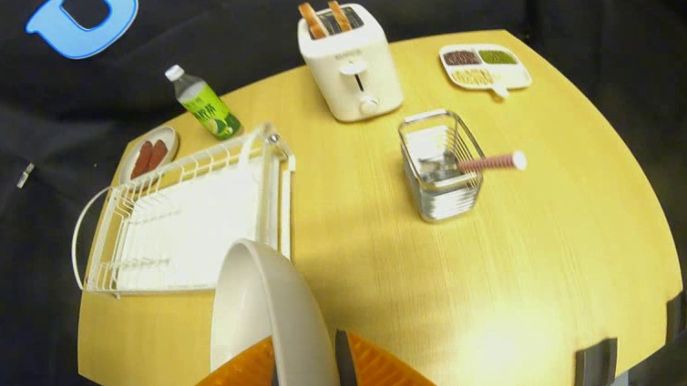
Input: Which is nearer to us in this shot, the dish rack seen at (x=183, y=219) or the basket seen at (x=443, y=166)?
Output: The basket
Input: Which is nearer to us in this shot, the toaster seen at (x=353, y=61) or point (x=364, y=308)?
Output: Point (x=364, y=308)
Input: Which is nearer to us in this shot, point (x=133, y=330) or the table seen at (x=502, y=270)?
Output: The table seen at (x=502, y=270)
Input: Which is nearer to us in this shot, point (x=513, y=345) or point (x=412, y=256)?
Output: Point (x=513, y=345)
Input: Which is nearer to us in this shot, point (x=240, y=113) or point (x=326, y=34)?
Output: Point (x=326, y=34)
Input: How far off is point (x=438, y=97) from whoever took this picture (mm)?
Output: 453 millimetres
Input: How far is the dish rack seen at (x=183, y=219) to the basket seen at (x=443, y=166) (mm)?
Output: 414 millimetres
